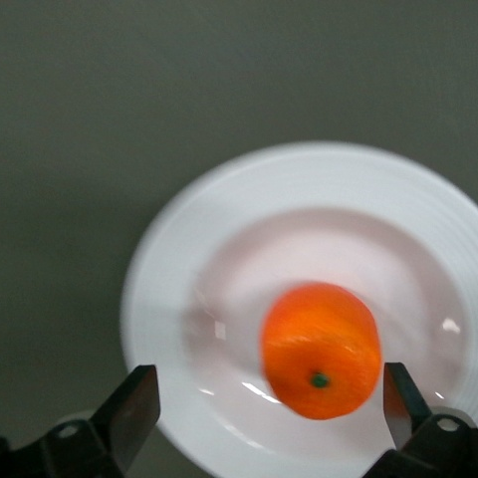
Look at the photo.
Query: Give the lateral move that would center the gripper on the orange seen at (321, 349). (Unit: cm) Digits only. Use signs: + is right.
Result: 2.2
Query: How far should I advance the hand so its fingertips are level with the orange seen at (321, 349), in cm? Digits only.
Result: 1.5
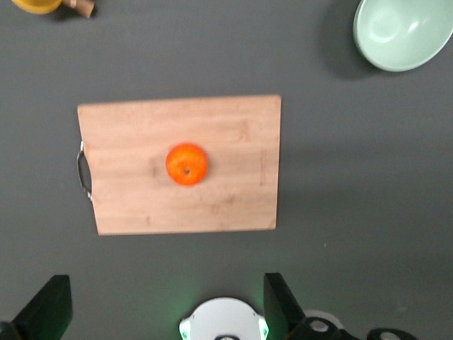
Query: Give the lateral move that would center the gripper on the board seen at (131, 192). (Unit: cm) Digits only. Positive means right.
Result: -9.2
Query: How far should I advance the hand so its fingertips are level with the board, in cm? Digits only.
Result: 42.3
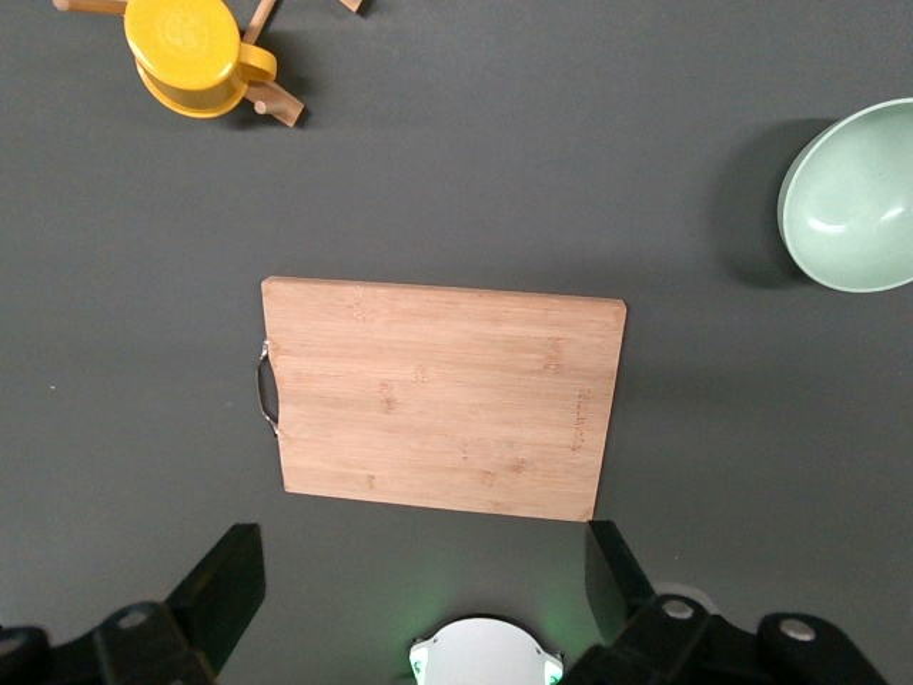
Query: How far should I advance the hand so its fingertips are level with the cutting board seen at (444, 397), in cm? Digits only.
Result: 36.9
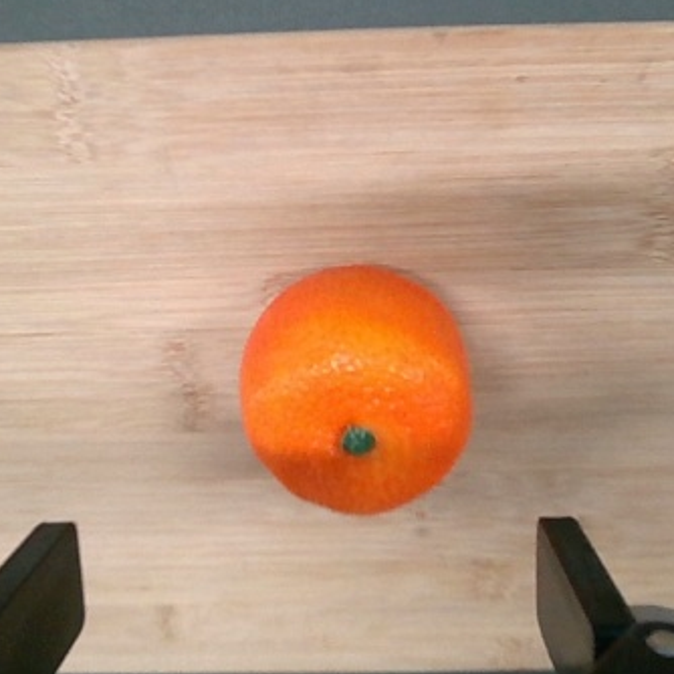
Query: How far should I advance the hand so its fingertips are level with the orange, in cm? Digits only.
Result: 4.3
